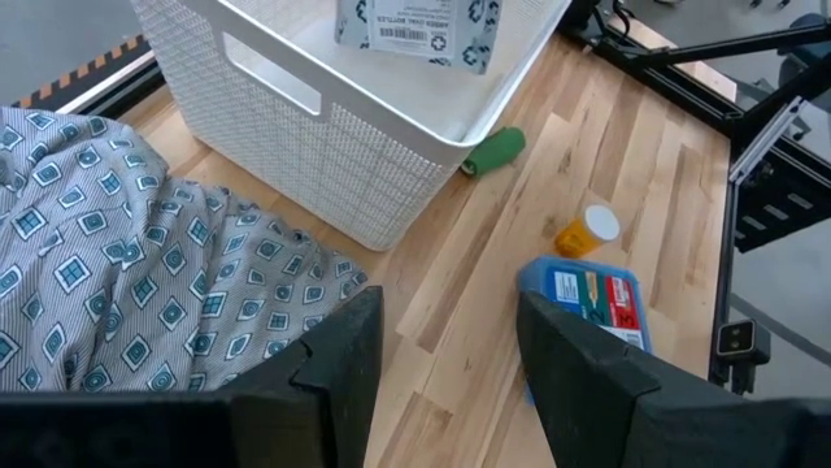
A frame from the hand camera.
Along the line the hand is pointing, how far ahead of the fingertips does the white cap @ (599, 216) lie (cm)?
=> ~36.2 cm
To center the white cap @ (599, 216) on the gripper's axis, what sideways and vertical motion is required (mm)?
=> Right by 195 mm and down by 85 mm
